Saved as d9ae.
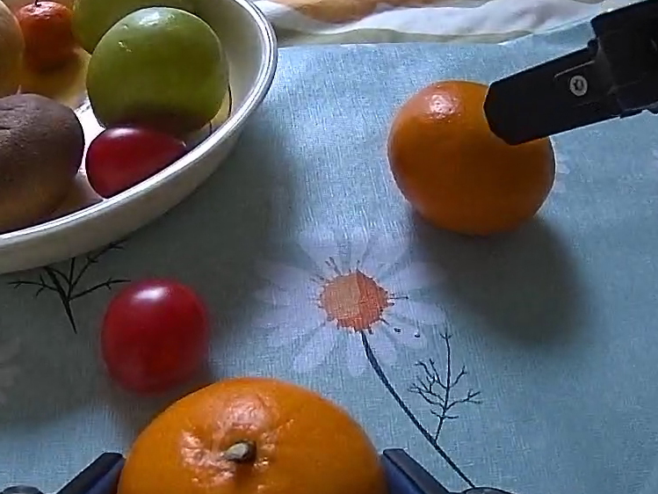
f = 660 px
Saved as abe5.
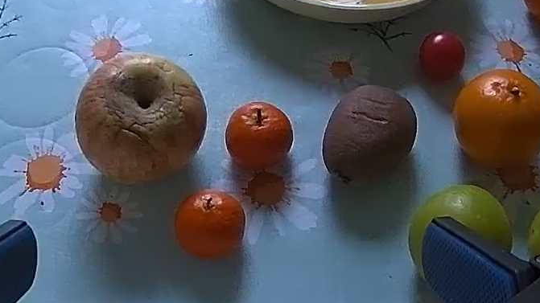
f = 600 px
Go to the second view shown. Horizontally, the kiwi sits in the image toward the right.
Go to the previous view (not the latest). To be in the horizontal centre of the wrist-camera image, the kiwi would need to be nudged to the right.
